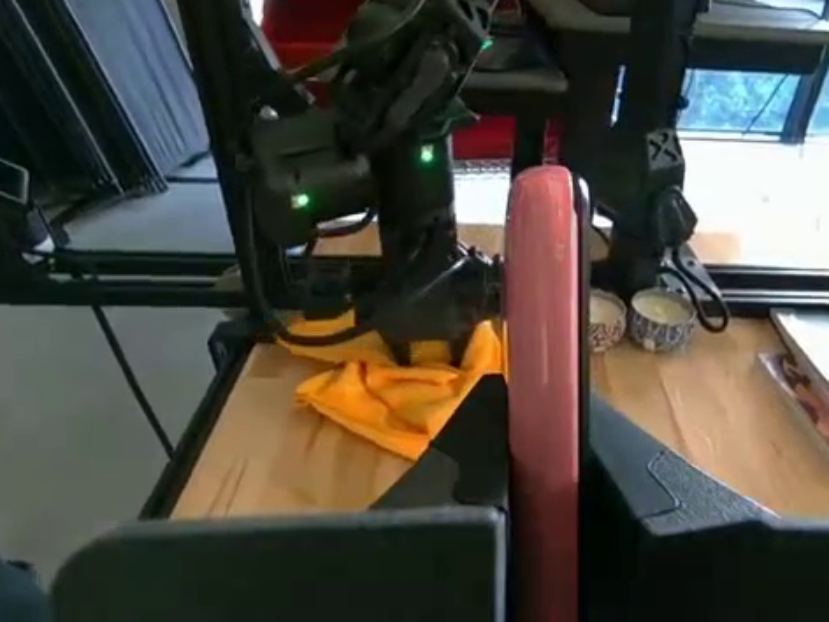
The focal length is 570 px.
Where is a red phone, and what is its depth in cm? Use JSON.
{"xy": [543, 324], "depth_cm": 7.5}
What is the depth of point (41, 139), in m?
2.195
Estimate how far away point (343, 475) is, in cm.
40.5
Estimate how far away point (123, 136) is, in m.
2.282
